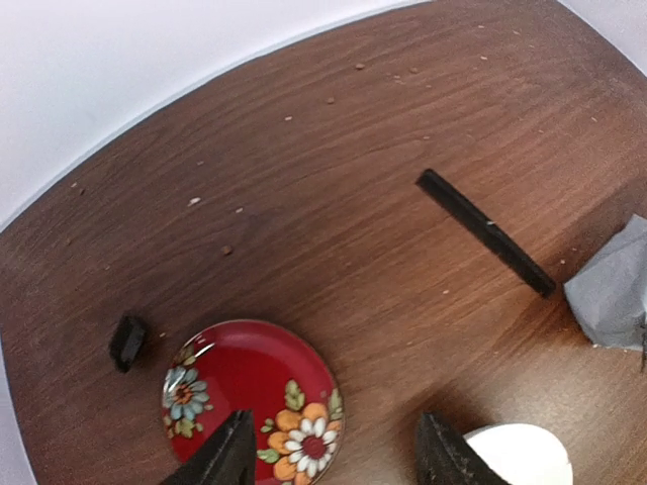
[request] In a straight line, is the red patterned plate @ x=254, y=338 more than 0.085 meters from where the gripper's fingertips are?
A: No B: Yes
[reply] B
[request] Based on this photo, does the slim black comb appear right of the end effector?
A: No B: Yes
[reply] B
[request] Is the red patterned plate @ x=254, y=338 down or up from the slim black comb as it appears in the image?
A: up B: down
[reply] B
